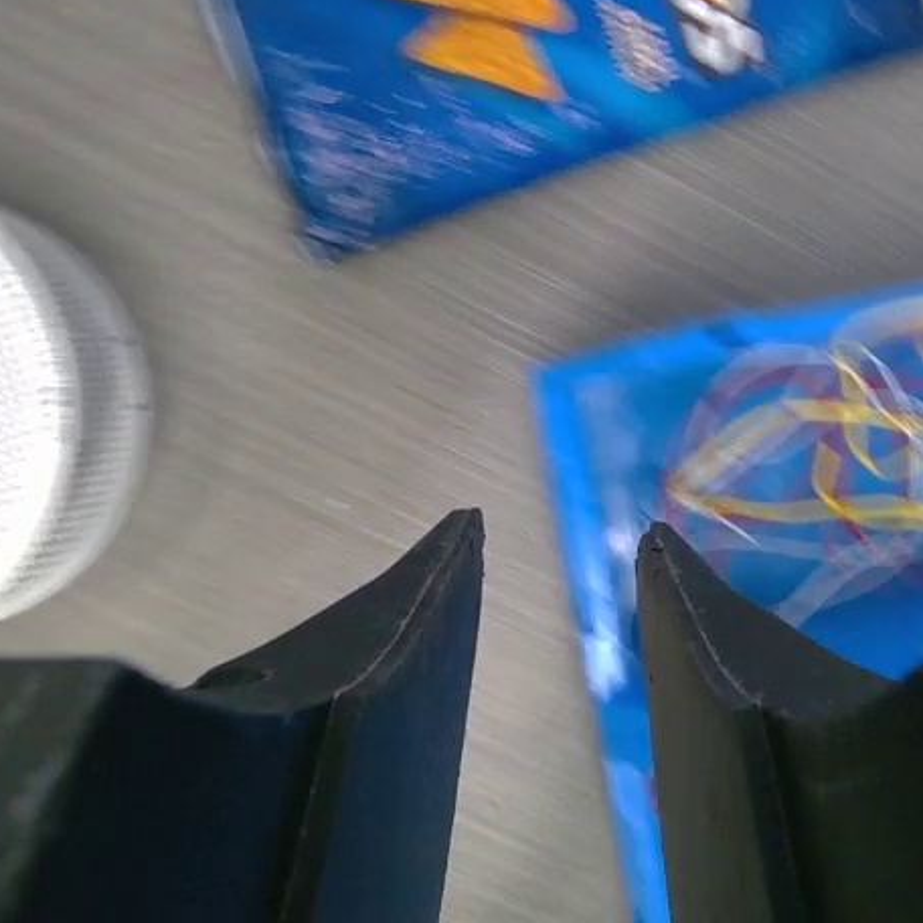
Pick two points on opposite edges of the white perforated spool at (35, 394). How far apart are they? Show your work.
Real size ≈ 15.6 cm
Opposite edges: (35, 227), (35, 604)
Size in pixels = 604 - 227 = 377 px
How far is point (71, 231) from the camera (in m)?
0.357
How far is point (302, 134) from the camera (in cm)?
33.8
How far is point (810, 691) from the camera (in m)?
0.069
